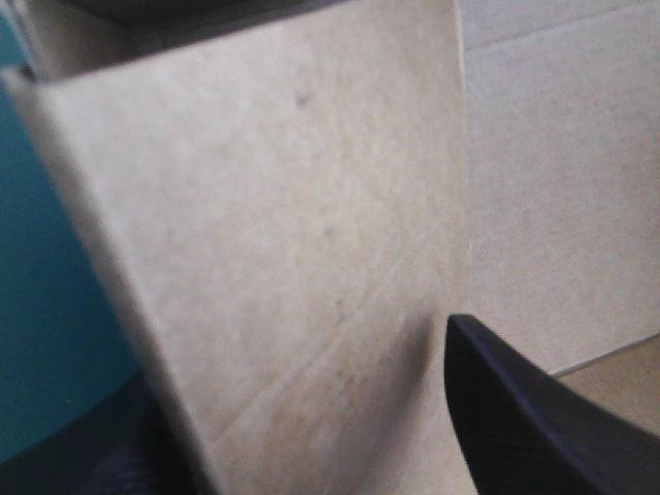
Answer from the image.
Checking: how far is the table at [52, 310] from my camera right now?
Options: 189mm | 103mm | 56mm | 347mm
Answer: 189mm
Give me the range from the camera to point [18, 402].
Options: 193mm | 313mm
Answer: 193mm
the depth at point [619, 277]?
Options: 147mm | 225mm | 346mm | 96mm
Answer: 225mm
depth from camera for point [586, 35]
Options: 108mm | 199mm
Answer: 199mm
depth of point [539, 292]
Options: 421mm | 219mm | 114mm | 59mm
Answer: 219mm
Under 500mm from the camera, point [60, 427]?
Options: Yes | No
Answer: Yes
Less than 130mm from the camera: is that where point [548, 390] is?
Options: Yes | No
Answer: Yes
